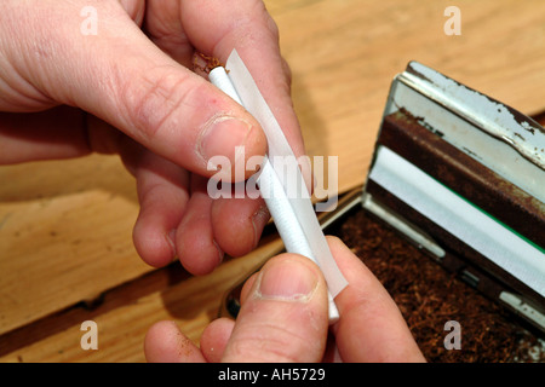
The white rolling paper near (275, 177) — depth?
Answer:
204 millimeters
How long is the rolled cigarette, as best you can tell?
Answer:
68 millimeters
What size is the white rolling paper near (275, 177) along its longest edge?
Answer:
69 millimeters
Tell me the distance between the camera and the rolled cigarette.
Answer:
203 millimeters
